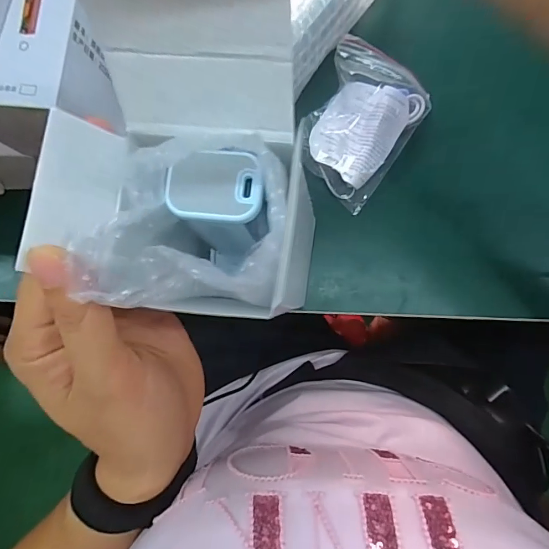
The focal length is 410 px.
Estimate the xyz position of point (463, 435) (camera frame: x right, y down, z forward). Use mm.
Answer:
(158, 134, 336)

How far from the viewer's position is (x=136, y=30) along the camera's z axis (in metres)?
0.14

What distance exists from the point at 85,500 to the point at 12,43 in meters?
0.23

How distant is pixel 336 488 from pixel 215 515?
0.06 meters

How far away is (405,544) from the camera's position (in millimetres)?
169

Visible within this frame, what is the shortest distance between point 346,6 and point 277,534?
0.34 meters

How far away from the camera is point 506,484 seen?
329 mm

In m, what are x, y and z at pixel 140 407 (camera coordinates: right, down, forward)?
(-0.054, 0.053, 0.166)

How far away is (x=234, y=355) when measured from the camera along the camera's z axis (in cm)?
48.6

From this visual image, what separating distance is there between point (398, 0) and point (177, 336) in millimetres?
328

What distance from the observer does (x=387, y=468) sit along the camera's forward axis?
0.21 m

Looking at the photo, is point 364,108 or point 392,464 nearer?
point 392,464

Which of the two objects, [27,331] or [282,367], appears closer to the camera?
[27,331]

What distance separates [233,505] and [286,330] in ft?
1.04

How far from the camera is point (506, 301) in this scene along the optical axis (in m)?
0.33

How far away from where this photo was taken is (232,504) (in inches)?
7.37

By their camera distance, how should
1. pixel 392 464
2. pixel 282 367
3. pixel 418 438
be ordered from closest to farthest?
pixel 392 464 < pixel 418 438 < pixel 282 367

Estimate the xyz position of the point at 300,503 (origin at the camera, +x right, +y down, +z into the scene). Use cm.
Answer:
(1.2, 10.6, 18.8)

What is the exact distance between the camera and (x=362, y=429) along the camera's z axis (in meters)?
0.31

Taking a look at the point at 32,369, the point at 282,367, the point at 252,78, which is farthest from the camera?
the point at 282,367

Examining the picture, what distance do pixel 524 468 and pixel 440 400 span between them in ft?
0.29

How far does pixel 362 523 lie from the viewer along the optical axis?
17.8 cm

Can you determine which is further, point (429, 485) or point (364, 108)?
point (364, 108)
